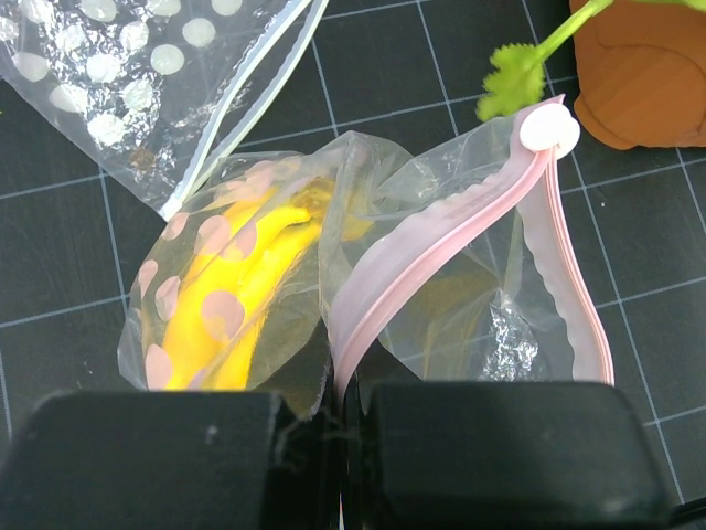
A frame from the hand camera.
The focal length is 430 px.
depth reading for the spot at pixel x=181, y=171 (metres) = 0.368
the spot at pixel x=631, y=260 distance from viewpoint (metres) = 0.395
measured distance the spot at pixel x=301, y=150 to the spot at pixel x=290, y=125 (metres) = 0.026
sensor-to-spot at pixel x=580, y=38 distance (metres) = 0.378
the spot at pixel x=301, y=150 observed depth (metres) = 0.387
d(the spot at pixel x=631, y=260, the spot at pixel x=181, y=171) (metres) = 0.411
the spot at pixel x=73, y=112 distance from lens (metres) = 0.368
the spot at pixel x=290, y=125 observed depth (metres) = 0.390
